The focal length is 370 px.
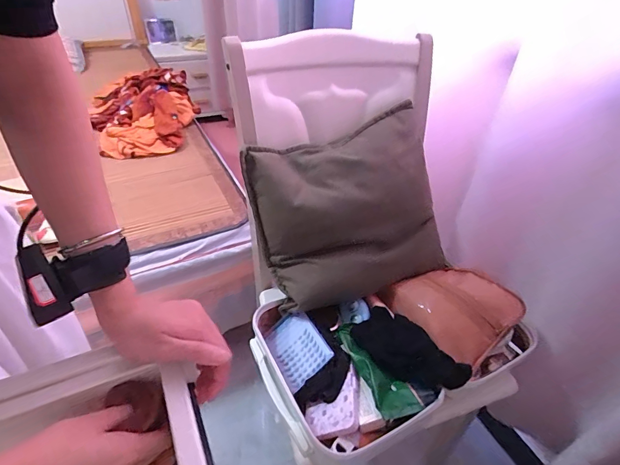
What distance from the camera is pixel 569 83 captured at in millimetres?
425

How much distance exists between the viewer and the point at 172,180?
1.14 meters

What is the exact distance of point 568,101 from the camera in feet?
1.39

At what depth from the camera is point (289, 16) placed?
3.897 ft

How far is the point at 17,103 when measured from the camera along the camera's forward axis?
292 mm

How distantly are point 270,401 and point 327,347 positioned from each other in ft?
1.63

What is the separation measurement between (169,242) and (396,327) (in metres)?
0.57

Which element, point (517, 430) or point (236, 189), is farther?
point (236, 189)

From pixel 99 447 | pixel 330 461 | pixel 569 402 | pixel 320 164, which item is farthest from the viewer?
pixel 569 402

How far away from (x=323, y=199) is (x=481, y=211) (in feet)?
1.26

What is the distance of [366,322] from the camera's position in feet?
2.29

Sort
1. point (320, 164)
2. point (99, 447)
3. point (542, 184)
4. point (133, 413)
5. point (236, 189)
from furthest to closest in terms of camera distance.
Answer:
point (236, 189) → point (320, 164) → point (542, 184) → point (133, 413) → point (99, 447)

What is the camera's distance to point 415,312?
2.231 feet

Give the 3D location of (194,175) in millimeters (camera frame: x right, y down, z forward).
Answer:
(-362, -180, 1162)

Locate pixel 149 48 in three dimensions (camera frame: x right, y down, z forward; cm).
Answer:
(-94.8, -108.6, 218.0)

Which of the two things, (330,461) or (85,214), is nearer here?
(85,214)

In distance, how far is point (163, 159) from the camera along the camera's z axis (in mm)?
1214

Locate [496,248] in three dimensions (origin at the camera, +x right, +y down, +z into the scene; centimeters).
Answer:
(41.0, 3.4, 81.2)

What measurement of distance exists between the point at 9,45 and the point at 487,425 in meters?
1.18

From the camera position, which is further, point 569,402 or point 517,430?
point 517,430

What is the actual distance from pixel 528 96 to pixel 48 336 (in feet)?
2.61

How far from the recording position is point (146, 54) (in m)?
2.16

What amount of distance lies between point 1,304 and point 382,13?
3.146 feet
